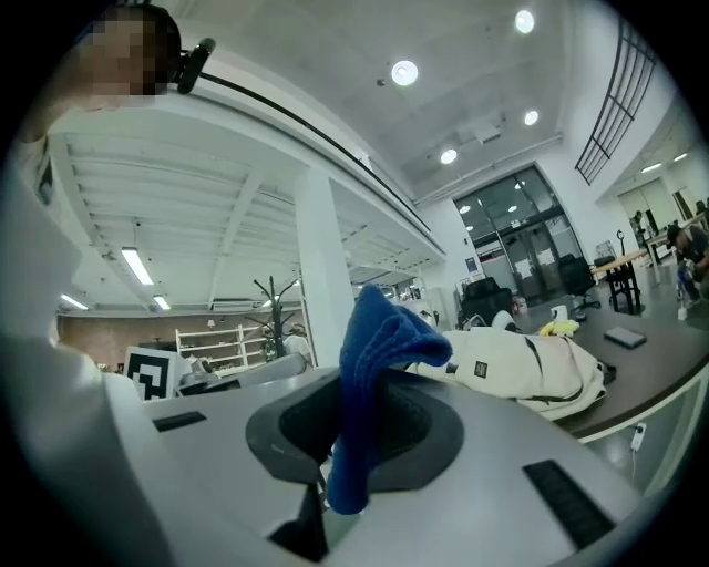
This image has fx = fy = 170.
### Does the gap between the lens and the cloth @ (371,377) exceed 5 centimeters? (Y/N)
Y

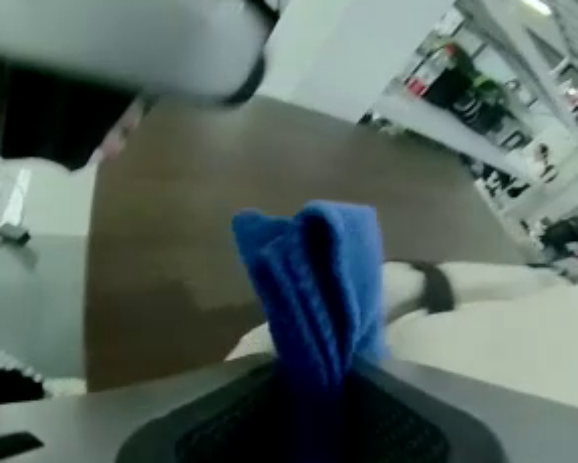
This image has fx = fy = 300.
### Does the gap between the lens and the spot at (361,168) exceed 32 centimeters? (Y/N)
Y

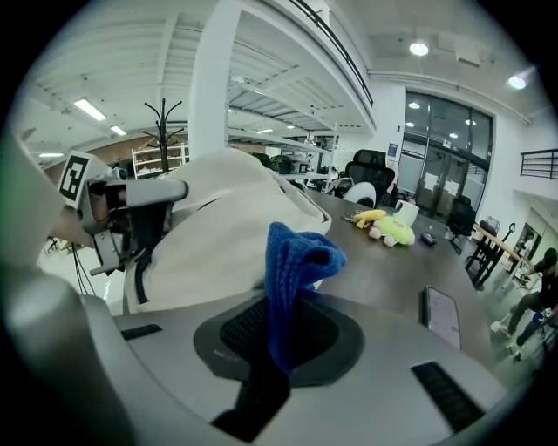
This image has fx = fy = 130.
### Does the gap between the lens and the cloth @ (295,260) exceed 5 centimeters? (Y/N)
Y

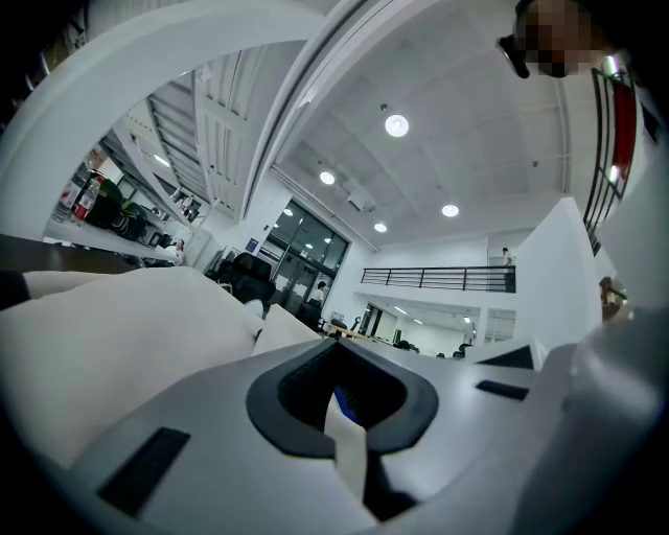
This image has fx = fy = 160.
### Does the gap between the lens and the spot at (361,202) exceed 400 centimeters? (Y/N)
Y

